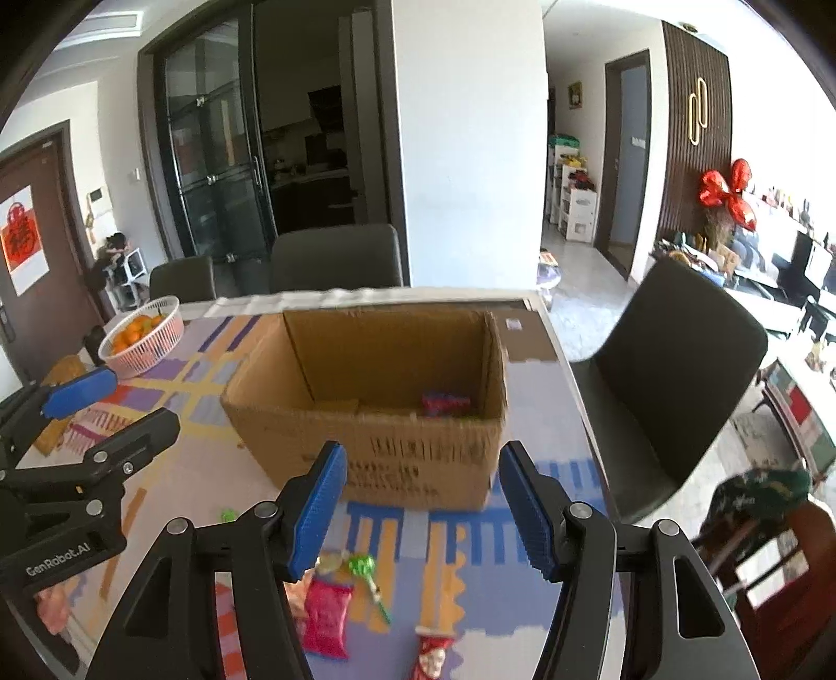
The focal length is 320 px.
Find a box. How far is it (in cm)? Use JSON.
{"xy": [349, 376], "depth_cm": 39.0}
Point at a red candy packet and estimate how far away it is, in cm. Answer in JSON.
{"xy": [326, 605], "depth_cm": 21.7}
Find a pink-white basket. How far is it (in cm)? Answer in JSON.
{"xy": [155, 350], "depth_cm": 52.6}
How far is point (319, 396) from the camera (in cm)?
42.0
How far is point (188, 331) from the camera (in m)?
0.634
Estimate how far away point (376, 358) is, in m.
0.366
